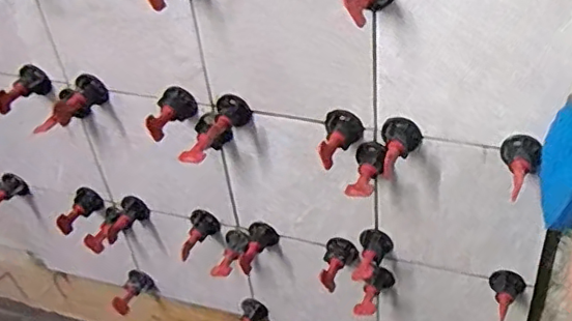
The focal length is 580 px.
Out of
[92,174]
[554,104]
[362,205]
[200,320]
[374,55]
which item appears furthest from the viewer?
[200,320]

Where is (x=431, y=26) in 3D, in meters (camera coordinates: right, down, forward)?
(0.102, -0.094, 0.397)

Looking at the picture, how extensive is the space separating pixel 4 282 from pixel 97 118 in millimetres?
412

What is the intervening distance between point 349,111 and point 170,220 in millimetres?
293

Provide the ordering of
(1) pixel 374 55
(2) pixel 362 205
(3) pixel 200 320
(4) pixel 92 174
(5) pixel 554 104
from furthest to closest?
(3) pixel 200 320 → (4) pixel 92 174 → (2) pixel 362 205 → (1) pixel 374 55 → (5) pixel 554 104

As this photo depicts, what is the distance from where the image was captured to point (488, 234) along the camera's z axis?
49.4 centimetres

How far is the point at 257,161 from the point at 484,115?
0.715 feet

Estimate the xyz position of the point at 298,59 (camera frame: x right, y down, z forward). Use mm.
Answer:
(11, -81, 469)

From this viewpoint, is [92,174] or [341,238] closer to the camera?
[341,238]

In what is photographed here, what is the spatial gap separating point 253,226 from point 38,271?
392 mm

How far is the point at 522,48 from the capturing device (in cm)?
38.1

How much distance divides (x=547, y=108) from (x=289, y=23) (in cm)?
20.4

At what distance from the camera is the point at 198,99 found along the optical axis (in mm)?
531

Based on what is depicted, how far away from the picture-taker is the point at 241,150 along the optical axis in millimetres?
550

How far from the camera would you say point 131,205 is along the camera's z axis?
0.657 m

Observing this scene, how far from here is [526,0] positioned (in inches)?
14.29

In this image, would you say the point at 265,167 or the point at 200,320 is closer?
the point at 265,167

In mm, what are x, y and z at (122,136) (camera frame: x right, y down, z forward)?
(-157, -24, 600)

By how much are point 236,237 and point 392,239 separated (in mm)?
174

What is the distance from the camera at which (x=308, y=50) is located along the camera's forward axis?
0.460m

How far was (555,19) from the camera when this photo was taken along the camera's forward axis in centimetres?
36.3

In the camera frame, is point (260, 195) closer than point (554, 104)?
No

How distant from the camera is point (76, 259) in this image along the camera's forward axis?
2.599ft
